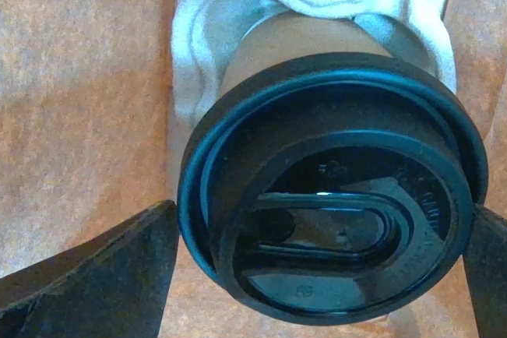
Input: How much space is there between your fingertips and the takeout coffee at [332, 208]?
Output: 20 millimeters
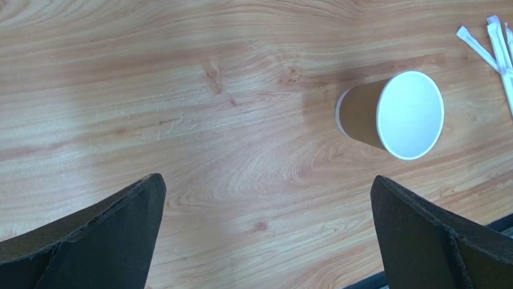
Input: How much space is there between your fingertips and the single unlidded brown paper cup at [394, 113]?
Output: 254 millimeters
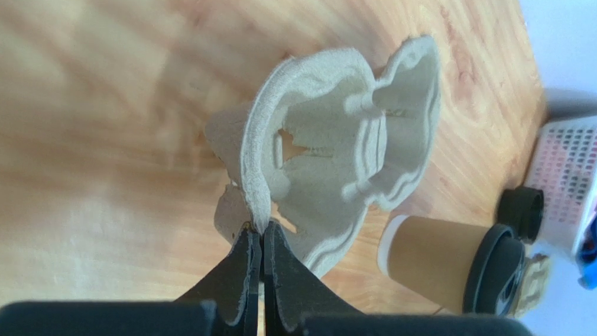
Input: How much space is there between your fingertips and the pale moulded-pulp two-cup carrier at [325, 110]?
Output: 83 millimeters
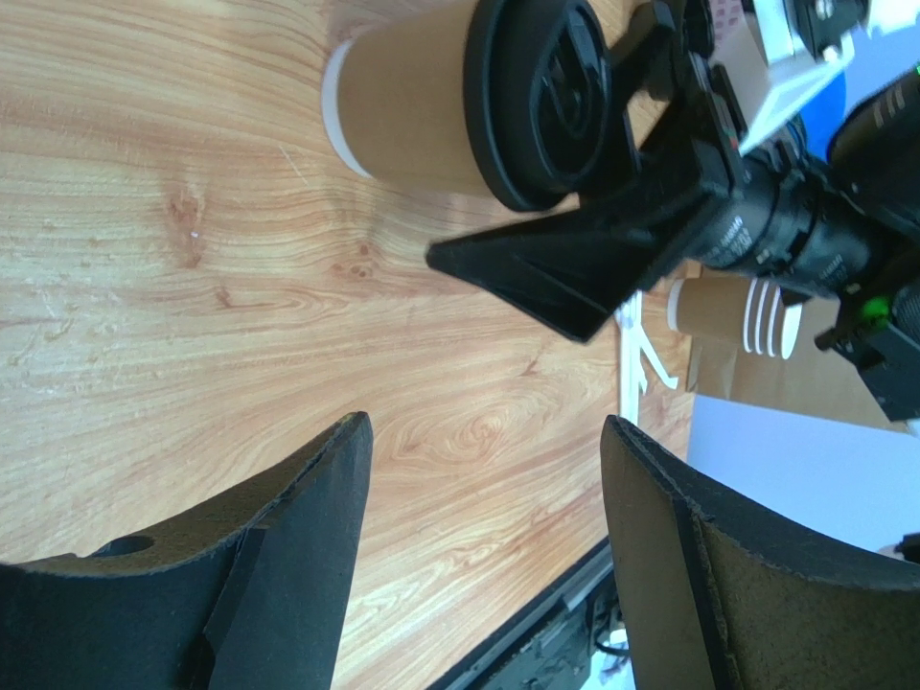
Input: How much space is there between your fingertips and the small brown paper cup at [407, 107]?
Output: 141 millimeters
